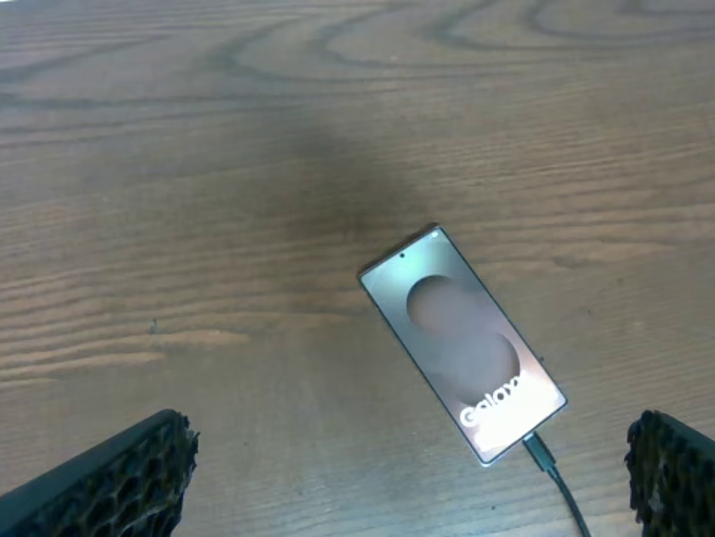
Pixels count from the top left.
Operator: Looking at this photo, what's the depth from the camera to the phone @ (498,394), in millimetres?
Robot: 343 mm
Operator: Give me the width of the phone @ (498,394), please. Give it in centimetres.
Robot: 7.4 cm
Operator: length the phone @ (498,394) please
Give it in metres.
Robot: 0.163 m
